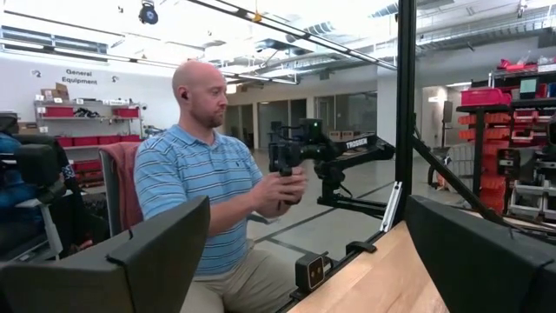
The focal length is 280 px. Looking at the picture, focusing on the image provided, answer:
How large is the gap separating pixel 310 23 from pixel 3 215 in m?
4.23

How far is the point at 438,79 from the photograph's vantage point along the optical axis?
15.844ft

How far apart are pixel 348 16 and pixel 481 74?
2.46 meters

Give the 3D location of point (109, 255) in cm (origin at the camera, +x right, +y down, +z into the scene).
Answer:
(-3.7, 2.1, 6.2)

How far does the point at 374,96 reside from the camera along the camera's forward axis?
17.276ft

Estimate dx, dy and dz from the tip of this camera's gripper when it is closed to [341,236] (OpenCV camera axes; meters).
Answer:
(0.583, 0.724, 2.538)

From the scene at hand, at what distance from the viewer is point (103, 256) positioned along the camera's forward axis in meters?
0.06

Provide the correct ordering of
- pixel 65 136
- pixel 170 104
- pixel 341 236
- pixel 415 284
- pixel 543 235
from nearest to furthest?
pixel 415 284, pixel 543 235, pixel 341 236, pixel 65 136, pixel 170 104

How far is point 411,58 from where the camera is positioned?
2.388ft

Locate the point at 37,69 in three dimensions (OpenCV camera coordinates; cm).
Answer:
(-341.6, -124.5, 395.0)

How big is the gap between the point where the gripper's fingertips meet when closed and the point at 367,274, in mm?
468

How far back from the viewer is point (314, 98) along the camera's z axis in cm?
537.0

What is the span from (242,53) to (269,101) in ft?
3.26

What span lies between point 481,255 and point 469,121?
285.7 cm

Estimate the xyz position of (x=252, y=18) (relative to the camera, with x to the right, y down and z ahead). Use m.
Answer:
(-0.371, -1.955, 3.942)

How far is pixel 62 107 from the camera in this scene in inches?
158.93

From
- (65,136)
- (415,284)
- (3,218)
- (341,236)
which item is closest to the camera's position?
(415,284)

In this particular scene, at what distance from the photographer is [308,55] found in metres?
5.19

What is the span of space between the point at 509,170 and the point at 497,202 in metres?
2.23

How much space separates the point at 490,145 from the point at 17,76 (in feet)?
18.45

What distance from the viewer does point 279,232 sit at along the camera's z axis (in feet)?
9.19

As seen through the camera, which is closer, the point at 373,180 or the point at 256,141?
the point at 373,180

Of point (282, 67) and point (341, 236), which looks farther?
point (282, 67)

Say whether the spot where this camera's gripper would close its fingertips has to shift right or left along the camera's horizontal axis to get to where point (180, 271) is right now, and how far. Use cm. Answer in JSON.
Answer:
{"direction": "left", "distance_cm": 4.0}

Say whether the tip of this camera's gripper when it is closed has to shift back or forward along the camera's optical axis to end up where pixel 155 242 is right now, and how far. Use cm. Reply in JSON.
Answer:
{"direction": "back", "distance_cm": 3.9}

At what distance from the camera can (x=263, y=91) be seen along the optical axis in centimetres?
536.9

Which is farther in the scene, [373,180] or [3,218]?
[373,180]
